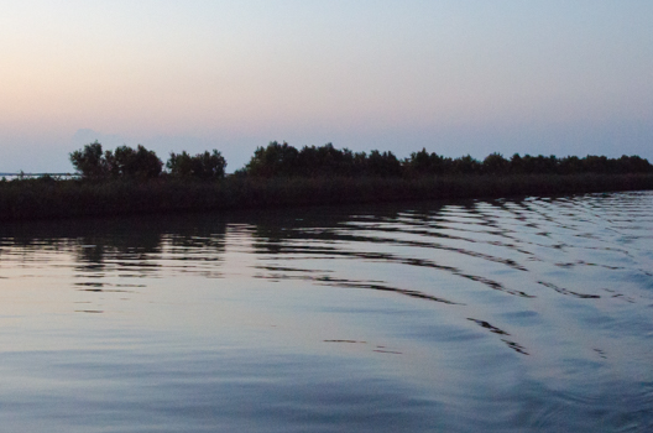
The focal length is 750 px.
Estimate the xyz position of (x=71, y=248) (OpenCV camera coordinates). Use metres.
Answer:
(-5.83, 0.72, 17.19)

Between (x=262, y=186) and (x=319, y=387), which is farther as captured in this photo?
(x=262, y=186)

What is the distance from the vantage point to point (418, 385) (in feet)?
20.0

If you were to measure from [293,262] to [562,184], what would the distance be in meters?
46.2

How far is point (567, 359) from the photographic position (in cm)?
713

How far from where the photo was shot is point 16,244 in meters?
18.2

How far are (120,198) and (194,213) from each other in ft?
9.96

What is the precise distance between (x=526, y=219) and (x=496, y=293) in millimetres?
17073

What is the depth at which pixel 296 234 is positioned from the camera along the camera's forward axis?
21077 mm

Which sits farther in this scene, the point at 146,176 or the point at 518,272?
the point at 146,176

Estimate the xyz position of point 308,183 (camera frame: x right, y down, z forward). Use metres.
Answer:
(-0.91, -1.66, 38.37)

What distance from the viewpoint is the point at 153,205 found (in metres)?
30.8

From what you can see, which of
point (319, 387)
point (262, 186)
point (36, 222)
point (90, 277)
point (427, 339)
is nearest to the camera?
point (319, 387)

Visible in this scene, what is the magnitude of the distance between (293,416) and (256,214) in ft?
82.9

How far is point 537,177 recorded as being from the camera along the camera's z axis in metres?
58.2

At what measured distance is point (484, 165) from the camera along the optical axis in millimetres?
76774

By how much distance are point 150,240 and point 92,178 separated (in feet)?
52.7

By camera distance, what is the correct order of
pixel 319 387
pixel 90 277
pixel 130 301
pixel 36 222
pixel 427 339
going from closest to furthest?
pixel 319 387 → pixel 427 339 → pixel 130 301 → pixel 90 277 → pixel 36 222

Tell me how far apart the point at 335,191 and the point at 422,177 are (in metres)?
13.8

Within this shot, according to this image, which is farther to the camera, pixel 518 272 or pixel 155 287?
pixel 518 272

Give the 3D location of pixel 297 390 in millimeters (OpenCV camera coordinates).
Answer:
(-229, 1370, 5897)

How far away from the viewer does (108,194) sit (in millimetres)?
29262

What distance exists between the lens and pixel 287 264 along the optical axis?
46.7ft
